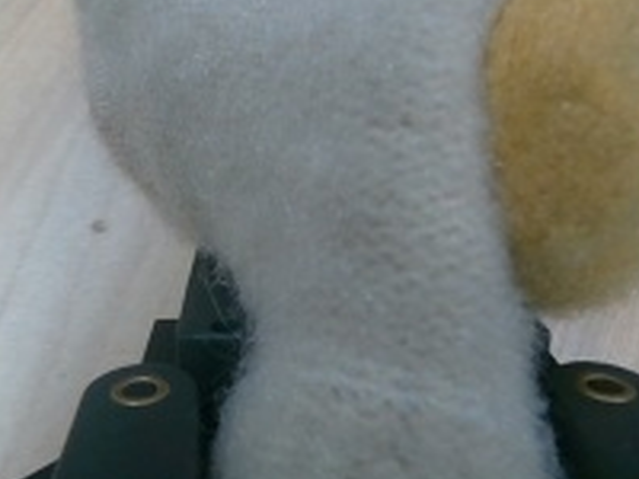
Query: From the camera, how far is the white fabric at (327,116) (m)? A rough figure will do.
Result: 0.07 meters
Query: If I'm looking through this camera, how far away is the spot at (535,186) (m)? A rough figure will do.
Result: 0.07 meters
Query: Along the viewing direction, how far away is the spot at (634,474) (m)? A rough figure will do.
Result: 0.06 meters
